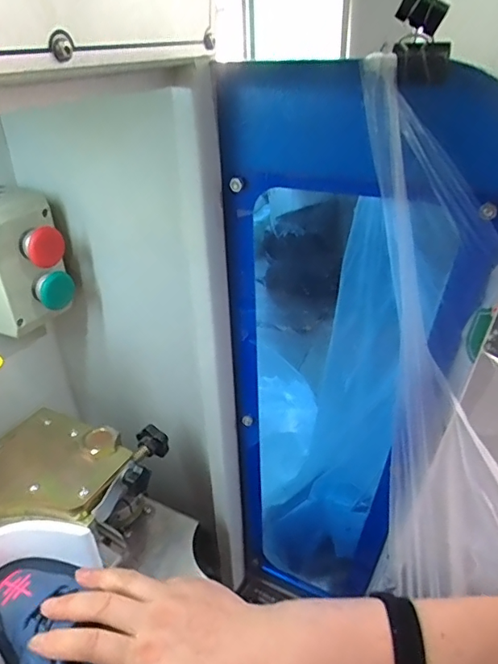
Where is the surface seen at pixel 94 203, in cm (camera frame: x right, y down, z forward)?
(-14.7, -12.2, 46.3)

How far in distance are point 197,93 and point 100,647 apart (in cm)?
38.8

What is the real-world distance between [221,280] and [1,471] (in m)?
0.276

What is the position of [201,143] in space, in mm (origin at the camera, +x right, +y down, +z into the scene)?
(-35, -140, 362)

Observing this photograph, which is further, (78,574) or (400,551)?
(400,551)

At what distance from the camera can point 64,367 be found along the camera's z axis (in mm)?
623

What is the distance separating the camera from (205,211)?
0.381 m

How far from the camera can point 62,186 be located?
479 millimetres

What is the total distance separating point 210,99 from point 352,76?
107 millimetres

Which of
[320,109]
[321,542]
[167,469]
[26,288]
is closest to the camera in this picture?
[320,109]

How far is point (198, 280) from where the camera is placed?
0.415 m

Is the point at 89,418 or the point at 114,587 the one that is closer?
the point at 114,587

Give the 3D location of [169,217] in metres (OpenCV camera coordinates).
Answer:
(-0.066, -0.095, 0.402)

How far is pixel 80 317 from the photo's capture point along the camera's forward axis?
0.564 m

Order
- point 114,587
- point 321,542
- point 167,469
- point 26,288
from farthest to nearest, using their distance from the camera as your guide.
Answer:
point 167,469 → point 321,542 → point 26,288 → point 114,587

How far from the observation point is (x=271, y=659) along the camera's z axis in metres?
0.311

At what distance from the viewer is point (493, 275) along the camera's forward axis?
0.316 metres

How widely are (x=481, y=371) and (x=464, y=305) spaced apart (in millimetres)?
99

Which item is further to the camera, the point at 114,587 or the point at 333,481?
the point at 333,481

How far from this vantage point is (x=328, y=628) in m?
0.324

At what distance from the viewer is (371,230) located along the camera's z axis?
1.170 ft

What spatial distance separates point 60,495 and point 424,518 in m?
0.331

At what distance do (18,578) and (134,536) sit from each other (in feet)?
0.390
